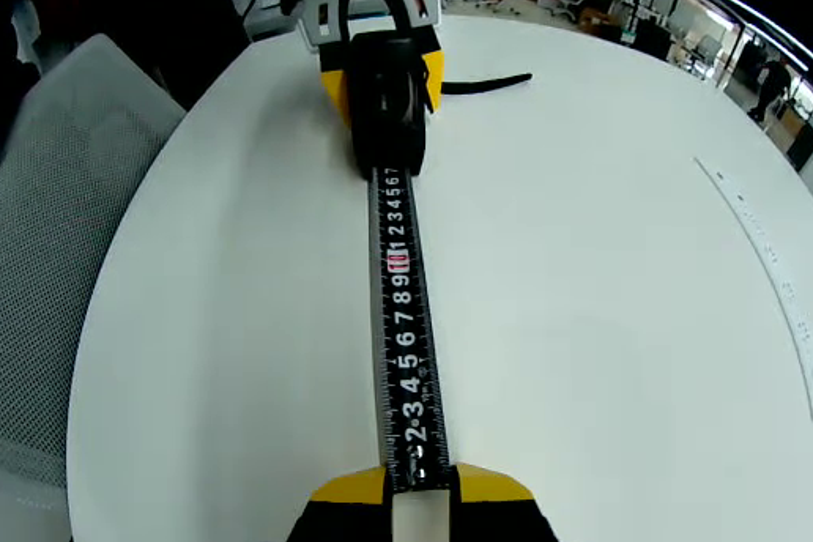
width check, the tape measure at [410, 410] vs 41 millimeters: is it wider No.
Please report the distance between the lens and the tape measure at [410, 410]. 119 millimeters.
